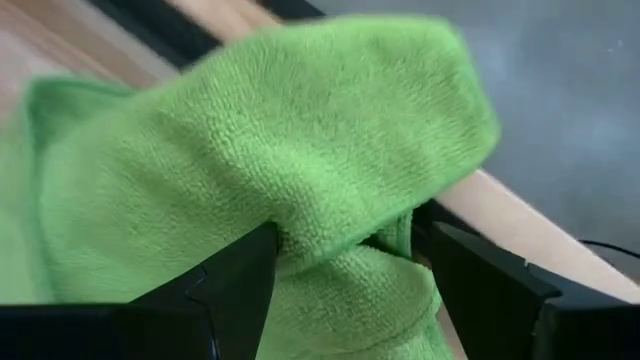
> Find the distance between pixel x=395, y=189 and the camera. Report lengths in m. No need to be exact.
0.11
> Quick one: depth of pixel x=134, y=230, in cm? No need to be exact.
11
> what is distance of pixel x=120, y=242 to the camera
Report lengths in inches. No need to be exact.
4
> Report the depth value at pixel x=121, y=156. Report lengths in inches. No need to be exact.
4
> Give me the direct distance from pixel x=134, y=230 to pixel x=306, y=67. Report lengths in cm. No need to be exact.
8
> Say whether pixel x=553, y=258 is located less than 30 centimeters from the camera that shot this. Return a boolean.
true
